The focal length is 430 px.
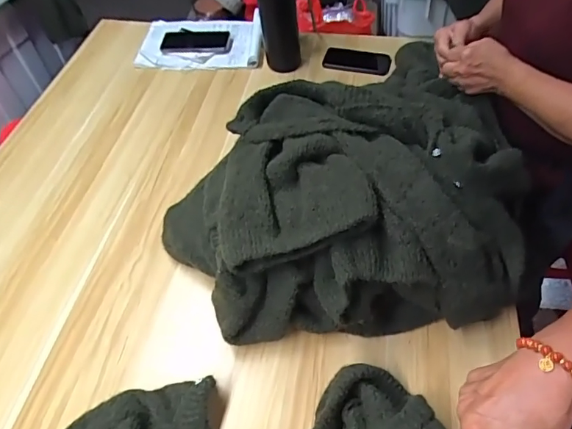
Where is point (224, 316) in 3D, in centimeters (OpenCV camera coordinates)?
(-8.1, 14.1, 59.8)

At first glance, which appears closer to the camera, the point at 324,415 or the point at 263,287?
the point at 324,415

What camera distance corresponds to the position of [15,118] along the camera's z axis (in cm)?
137.2

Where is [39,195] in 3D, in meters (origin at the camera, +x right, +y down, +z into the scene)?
(-0.450, -0.032, 0.881)

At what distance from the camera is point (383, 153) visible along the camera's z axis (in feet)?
2.079

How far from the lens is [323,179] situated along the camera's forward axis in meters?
0.611

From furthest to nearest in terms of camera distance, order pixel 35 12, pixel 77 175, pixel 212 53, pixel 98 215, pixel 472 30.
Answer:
pixel 35 12 → pixel 212 53 → pixel 77 175 → pixel 98 215 → pixel 472 30

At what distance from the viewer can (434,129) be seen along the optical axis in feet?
2.101

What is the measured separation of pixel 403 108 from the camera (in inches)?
25.89

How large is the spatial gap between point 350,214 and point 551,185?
16.14 inches

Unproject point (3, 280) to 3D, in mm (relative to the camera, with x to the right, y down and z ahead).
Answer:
(-441, 108, 747)

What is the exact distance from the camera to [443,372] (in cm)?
56.8

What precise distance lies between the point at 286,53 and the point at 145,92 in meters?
0.336

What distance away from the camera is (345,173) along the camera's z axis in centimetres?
60.0

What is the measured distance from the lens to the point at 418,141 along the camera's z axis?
2.138 feet

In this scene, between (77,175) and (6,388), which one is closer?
(6,388)

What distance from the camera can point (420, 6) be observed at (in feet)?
3.278

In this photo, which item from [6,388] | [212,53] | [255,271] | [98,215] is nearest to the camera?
[255,271]

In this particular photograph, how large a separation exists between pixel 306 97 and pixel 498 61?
30.8cm

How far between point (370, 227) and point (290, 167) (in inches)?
6.05

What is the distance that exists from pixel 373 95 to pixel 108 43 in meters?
0.777

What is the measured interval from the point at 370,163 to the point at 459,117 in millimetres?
166

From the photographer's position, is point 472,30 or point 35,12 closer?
point 472,30
